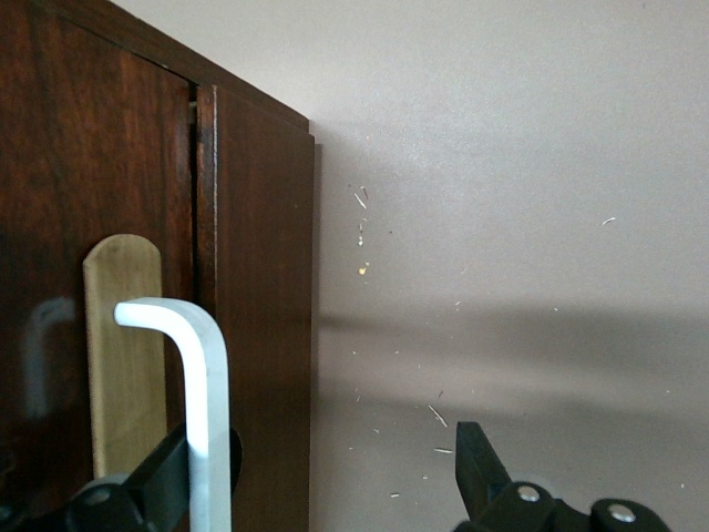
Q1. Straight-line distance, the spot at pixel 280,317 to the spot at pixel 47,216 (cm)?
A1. Somewhere around 13.4 cm.

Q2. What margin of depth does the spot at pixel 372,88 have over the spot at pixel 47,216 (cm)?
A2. Just about 14.9 cm.

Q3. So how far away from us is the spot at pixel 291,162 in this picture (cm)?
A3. Roughly 23.4 cm.

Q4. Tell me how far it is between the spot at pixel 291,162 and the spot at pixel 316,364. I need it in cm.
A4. 13.3 cm

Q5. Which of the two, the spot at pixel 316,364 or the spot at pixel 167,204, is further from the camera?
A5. It would be the spot at pixel 316,364.

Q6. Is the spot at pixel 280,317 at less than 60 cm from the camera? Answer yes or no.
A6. yes

